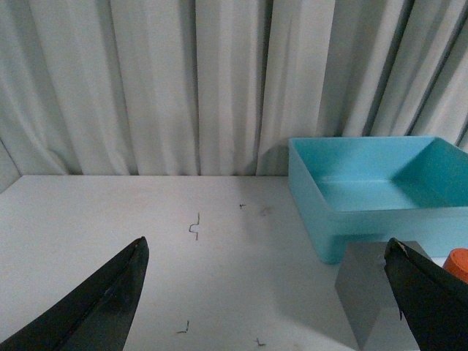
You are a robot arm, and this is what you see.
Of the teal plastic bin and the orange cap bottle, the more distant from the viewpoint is the teal plastic bin.
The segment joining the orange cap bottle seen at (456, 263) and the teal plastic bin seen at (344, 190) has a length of 10.9 inches.
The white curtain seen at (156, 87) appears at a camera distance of 20.4 inches.
